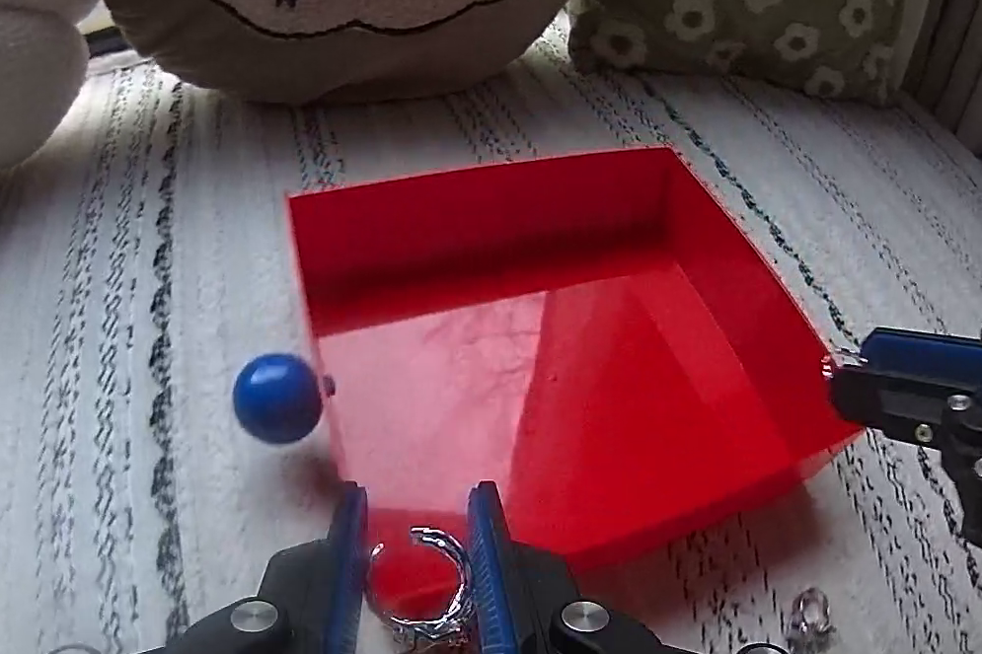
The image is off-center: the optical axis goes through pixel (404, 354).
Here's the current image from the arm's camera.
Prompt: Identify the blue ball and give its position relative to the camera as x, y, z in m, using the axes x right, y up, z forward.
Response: (-0.047, -0.015, 0.212)

